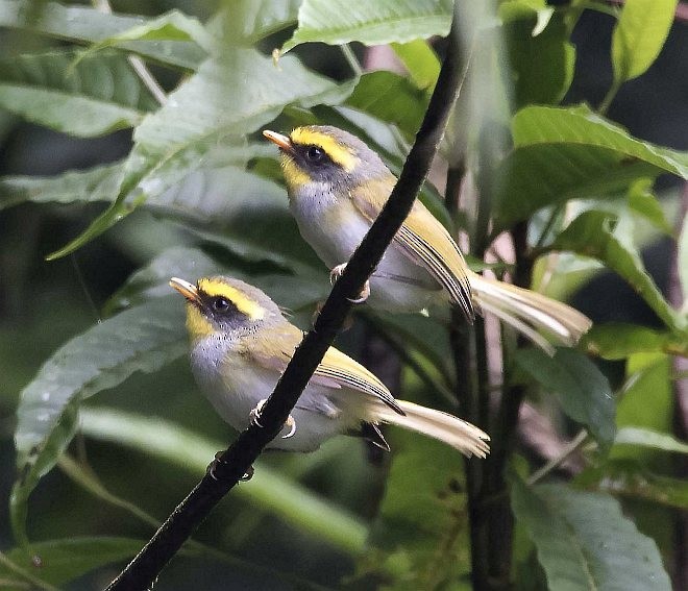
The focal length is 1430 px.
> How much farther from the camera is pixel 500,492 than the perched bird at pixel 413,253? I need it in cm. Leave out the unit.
10.1
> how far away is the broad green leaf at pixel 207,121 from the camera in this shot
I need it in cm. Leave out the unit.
38.6
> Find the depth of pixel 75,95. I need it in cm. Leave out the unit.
50.7
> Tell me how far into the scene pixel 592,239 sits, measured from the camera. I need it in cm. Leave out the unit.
44.6
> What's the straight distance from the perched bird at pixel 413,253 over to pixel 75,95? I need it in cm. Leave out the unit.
19.1
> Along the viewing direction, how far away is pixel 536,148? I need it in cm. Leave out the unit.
43.6
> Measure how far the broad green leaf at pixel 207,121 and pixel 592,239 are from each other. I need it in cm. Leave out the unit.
13.2
